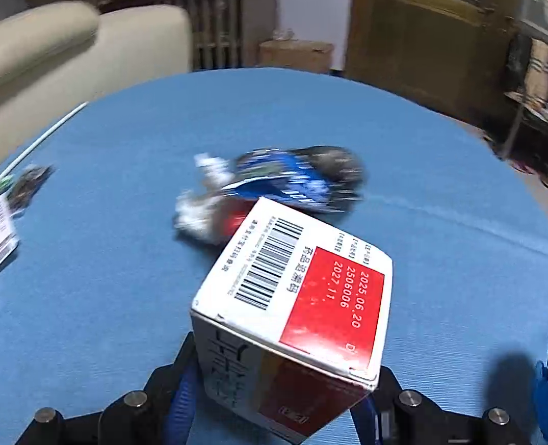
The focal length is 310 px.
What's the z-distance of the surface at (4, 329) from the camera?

~0.18 meters

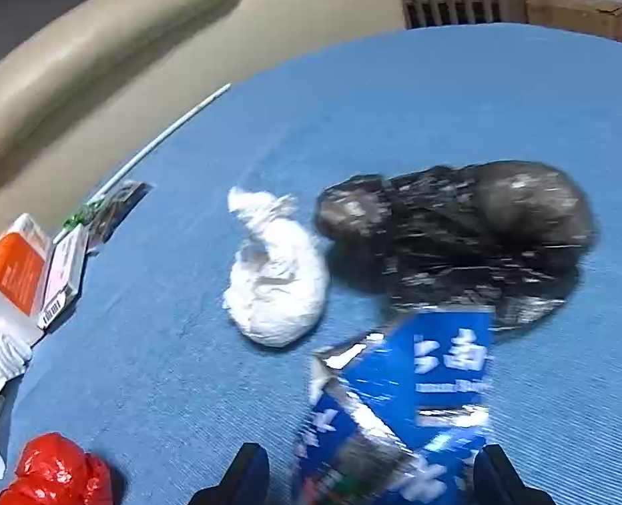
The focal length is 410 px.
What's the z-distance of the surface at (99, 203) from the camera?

~0.43 meters

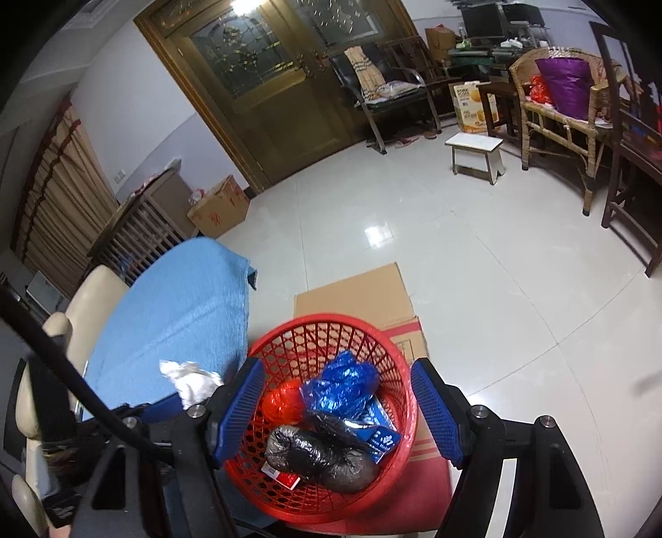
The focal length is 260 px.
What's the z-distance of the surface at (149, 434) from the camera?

~0.06 meters

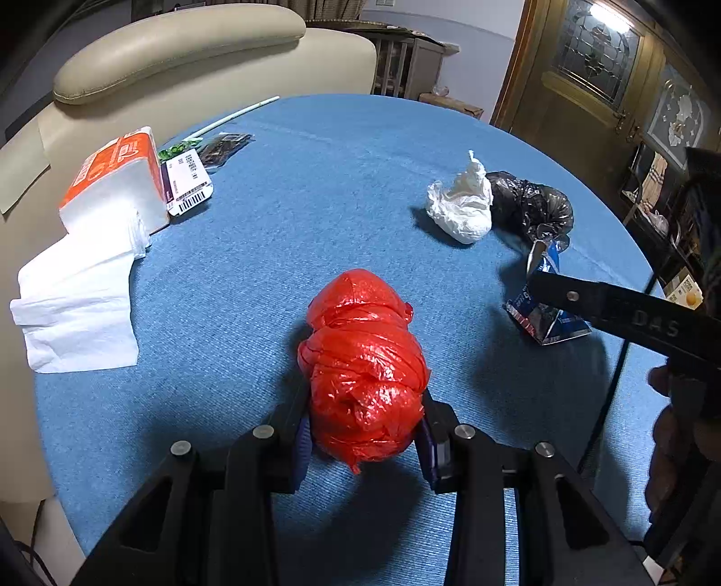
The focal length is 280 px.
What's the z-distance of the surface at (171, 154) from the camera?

~0.25 meters

